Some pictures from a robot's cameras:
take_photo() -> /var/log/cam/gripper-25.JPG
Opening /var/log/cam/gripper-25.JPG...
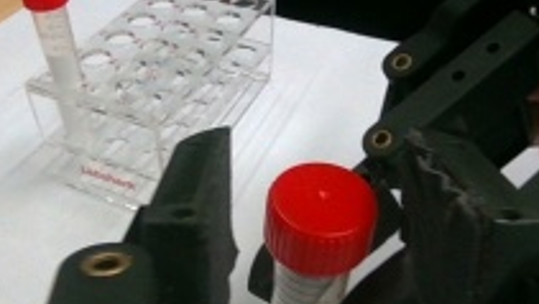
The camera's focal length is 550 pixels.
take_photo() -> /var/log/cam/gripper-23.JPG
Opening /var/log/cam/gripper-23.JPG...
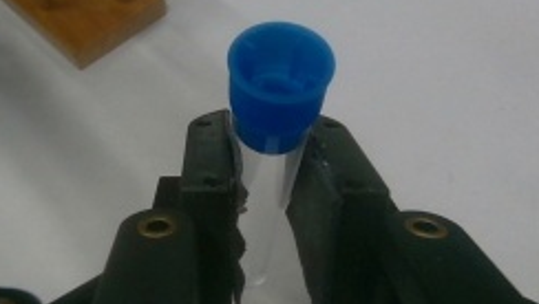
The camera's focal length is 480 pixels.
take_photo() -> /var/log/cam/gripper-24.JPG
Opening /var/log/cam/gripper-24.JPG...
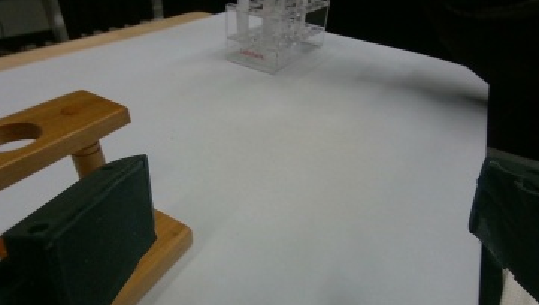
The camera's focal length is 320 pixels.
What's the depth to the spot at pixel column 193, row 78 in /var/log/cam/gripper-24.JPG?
40 cm
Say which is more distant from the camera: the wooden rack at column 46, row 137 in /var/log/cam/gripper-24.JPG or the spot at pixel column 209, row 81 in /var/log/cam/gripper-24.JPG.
the spot at pixel column 209, row 81 in /var/log/cam/gripper-24.JPG
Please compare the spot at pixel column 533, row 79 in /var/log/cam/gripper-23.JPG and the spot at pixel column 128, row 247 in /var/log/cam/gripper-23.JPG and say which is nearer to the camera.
the spot at pixel column 128, row 247 in /var/log/cam/gripper-23.JPG
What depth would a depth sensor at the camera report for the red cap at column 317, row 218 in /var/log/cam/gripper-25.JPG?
10 cm
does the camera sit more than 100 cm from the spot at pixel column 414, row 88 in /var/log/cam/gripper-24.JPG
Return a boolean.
false
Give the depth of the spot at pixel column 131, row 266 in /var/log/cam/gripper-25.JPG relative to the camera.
7 cm
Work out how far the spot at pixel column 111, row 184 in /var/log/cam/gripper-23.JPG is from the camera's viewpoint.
23 cm
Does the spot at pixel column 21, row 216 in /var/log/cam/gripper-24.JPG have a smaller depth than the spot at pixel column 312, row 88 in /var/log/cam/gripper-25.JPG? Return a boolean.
true
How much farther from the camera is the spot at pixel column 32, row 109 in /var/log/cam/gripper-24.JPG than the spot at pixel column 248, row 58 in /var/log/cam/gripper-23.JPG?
8 cm
